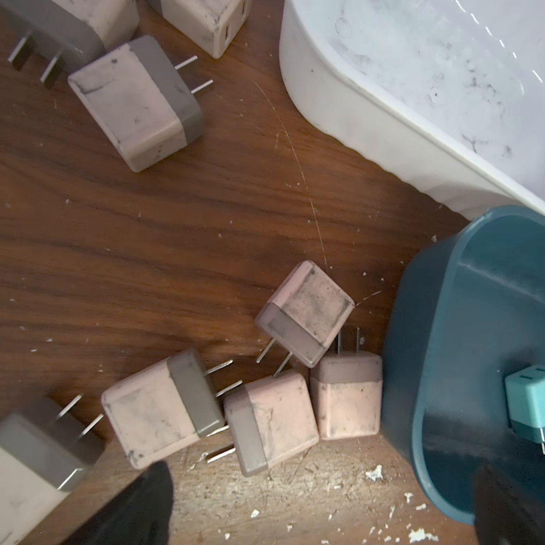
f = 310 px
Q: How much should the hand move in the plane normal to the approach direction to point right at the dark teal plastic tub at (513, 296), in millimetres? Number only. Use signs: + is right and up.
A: [161, -31]
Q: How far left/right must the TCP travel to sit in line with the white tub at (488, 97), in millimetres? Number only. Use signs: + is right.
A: 137
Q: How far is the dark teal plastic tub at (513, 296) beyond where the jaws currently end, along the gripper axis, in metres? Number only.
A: 0.160
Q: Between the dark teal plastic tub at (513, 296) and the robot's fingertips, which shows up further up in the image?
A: the dark teal plastic tub at (513, 296)
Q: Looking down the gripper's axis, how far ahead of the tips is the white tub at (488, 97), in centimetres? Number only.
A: 22.0
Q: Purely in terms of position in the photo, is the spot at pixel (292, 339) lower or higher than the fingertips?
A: higher
